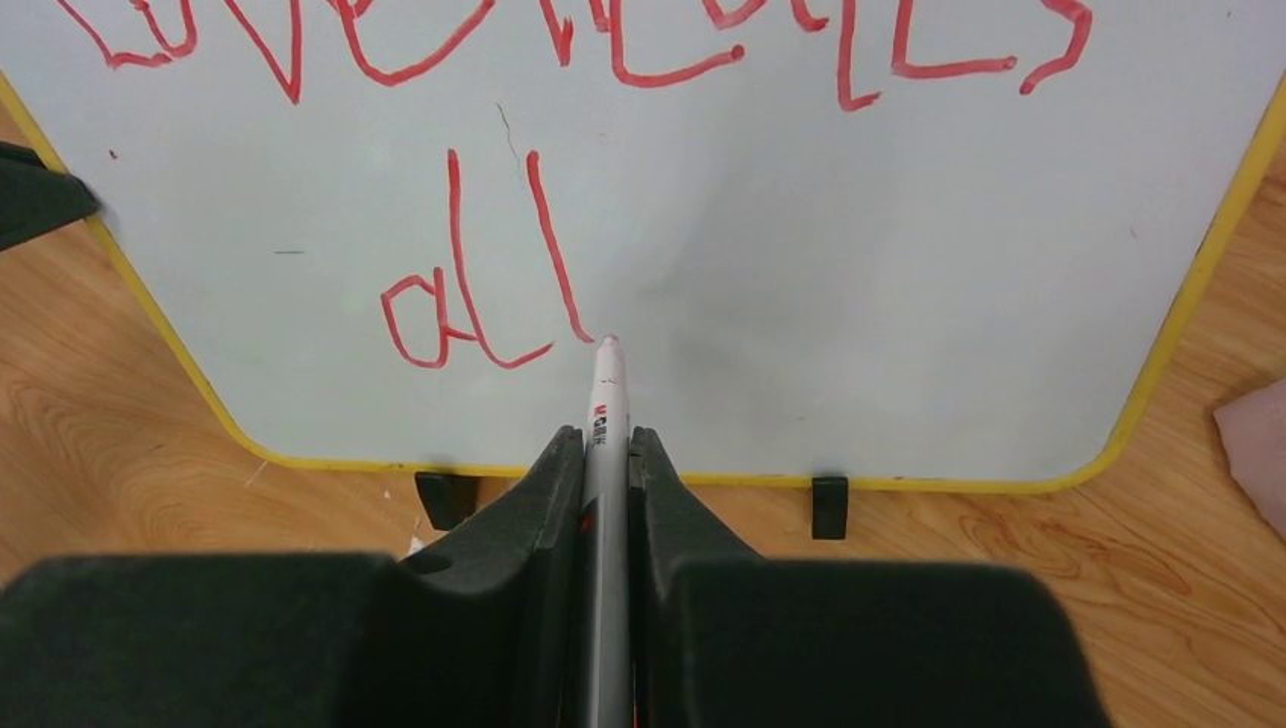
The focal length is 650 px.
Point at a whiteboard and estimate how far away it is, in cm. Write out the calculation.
Pixel: (877, 269)
Endpoints: (119, 245), (1200, 245)
Apparent size = 1200 - 119 = 1081 px
True size ≈ 33.5 cm
Distance = focal length * true size / apparent size = 650 * 33.5 / 1081 = 20.1 cm
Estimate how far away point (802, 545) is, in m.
0.271
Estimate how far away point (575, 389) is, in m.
0.237
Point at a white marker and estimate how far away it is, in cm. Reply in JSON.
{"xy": [604, 455], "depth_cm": 12.7}
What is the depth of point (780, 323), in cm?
20.6
